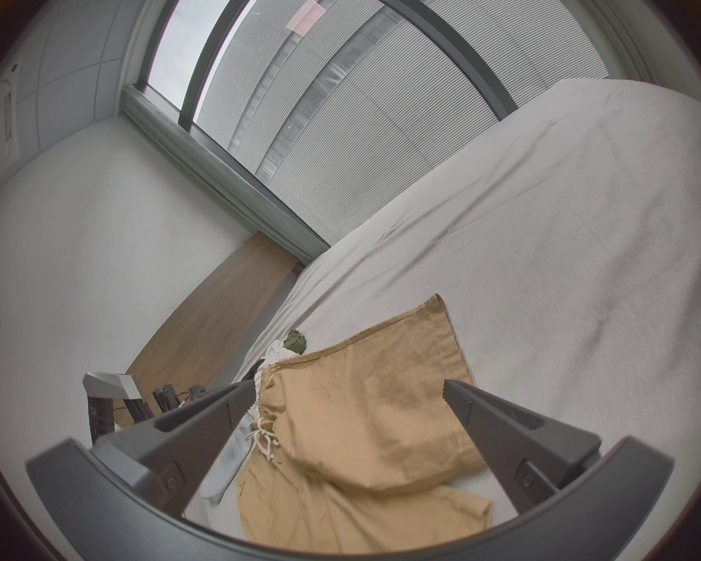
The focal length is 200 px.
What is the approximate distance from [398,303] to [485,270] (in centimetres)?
16.4

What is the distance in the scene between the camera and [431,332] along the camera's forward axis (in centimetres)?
26.2

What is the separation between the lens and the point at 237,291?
1150mm

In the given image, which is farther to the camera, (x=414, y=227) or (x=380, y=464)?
(x=414, y=227)

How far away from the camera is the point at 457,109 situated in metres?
0.756

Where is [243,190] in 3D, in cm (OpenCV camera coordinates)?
(-73.0, -61.0, 120.5)

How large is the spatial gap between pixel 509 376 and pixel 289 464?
0.355 m

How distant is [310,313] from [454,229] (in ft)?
1.775

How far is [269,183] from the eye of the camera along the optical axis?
1.325 m

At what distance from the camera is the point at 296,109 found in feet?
3.124

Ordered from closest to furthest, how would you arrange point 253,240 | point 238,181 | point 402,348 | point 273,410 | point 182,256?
point 402,348, point 273,410, point 182,256, point 238,181, point 253,240

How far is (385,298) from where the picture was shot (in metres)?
0.418

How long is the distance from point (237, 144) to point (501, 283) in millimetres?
1712

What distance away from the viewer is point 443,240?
0.390 m

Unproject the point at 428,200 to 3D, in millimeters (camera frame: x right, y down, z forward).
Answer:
(255, -261, 608)

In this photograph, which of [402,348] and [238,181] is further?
[238,181]

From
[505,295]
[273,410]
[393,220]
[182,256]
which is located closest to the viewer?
[505,295]

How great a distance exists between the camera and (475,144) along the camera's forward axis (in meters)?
0.658

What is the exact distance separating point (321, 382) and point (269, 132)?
1.447 meters

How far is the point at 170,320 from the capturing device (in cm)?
83.0

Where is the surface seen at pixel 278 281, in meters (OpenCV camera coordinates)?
(-0.503, 0.003, 1.371)

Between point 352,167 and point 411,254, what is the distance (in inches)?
35.79
